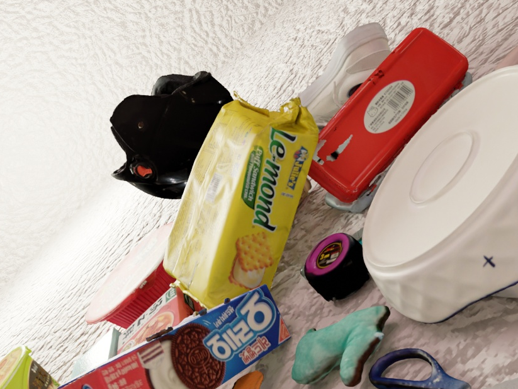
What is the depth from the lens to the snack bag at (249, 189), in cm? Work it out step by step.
Edge pixels: (283, 105), (215, 307)
Actual size across the line of sight ≈ 23.1 cm
Apparent size = √((283 - 215)² + (307 - 105)²) = 213 px
Focal length ≈ 580 px
Depth = focal length · actual size / apparent size = 580 · 23.1 / 213 = 62.9 cm
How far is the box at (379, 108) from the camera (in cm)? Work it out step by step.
Edge pixels: (448, 43), (325, 199)
Actual size across the line of sight ≈ 21.8 cm
Apparent size = √((448 - 325)² + (199 - 43)²) = 199 px
Depth = focal length · actual size / apparent size = 580 · 21.8 / 199 = 63.5 cm
